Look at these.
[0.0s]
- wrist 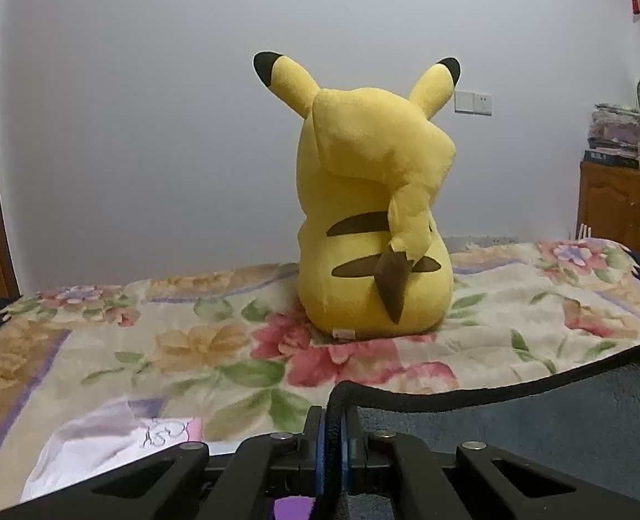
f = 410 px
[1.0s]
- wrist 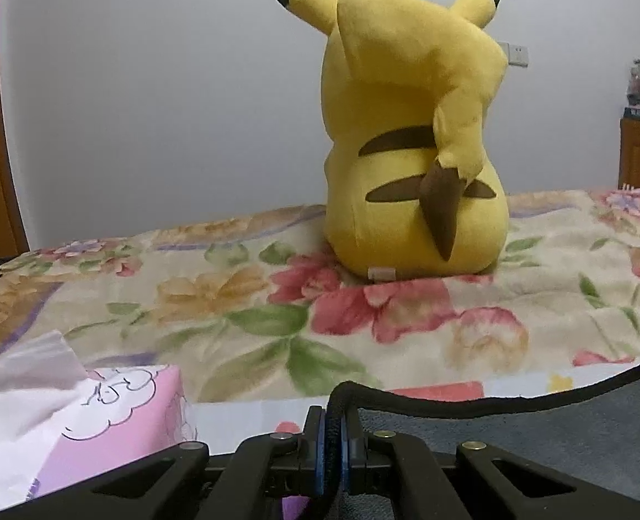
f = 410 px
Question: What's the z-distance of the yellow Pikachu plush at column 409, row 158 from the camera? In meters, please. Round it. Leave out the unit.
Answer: 0.4

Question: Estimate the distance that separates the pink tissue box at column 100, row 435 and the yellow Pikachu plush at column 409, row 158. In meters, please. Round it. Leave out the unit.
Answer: 0.4

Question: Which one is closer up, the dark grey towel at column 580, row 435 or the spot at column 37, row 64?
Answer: dark grey towel at column 580, row 435

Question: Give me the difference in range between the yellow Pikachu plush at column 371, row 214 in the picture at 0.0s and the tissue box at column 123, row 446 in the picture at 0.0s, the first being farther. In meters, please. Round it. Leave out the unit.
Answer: 0.3

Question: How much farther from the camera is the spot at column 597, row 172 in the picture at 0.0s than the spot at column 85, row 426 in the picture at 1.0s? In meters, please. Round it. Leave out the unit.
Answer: 1.3

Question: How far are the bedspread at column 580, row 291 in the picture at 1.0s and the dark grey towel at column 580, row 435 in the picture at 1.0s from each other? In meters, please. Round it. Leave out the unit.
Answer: 0.3

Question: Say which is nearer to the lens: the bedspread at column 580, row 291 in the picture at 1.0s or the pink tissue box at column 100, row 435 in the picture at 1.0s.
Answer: pink tissue box

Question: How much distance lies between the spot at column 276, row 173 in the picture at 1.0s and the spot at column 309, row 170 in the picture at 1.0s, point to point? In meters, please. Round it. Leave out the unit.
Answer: 0.1

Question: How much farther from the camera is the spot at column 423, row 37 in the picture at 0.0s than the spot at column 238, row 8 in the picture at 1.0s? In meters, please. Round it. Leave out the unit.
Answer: 0.2

